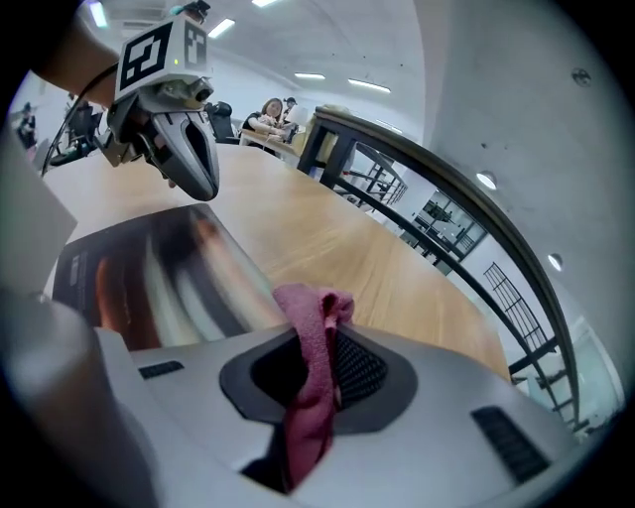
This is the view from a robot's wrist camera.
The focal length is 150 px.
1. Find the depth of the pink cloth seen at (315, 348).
about 8.0 cm
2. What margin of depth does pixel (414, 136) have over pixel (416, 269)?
about 297.2 cm
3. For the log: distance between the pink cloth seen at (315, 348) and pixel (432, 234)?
about 669.6 cm
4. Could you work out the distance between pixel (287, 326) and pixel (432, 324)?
about 22.0 cm
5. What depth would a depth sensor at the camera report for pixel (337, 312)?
about 10.4 cm
